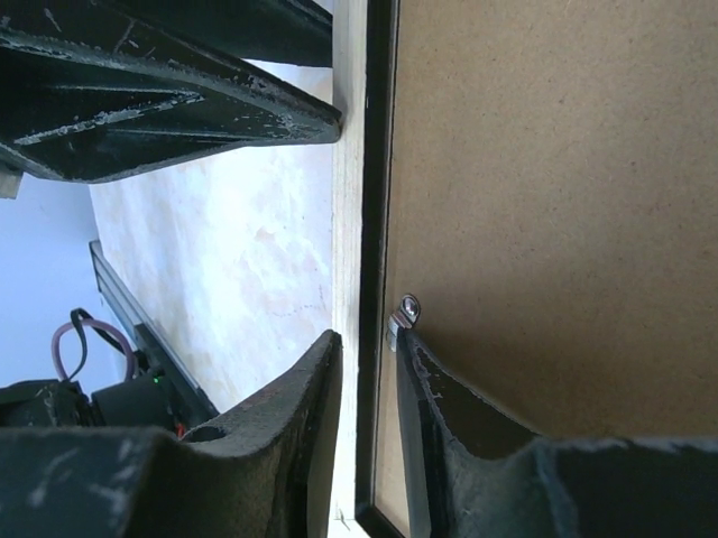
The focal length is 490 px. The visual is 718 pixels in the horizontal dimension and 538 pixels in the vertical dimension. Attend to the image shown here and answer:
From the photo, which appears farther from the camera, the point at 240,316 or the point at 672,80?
the point at 240,316

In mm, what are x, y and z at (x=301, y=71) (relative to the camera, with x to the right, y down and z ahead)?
(-21, -72, 178)

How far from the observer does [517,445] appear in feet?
0.216

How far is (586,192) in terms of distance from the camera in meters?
0.093

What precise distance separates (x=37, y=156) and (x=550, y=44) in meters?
0.128

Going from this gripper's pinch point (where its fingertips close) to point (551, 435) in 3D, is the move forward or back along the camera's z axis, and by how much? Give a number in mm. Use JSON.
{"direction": "back", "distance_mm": 35}

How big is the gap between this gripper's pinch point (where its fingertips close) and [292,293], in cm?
9.0

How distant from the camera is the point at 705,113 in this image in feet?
0.243

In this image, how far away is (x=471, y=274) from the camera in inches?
4.84

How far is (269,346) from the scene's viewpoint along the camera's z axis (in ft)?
0.880

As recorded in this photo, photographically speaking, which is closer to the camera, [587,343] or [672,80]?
[672,80]

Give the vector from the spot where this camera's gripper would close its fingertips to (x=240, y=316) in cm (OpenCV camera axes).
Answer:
(-7.3, 0.7, 14.3)

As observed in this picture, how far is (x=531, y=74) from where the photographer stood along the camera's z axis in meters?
0.097

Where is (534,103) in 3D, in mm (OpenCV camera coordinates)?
(36, -34, 98)

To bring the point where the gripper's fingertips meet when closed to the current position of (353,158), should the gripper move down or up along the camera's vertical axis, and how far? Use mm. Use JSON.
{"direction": "up", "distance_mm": 53}

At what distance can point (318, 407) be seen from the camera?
100 millimetres

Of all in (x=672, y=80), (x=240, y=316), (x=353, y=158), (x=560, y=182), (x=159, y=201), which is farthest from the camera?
(x=159, y=201)

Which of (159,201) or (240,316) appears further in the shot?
(159,201)

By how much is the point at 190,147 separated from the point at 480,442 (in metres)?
0.118

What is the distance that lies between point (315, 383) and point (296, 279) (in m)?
0.127

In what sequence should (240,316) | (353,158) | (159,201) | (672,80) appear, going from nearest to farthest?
(672,80)
(353,158)
(240,316)
(159,201)

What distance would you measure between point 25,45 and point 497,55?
9.4cm

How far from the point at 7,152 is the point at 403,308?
0.113 metres

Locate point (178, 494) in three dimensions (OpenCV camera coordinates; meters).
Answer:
(-0.015, 0.019, 0.041)

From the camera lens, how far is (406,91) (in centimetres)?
12.6

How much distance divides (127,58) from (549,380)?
4.59 inches

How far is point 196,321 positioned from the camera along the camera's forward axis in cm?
36.7
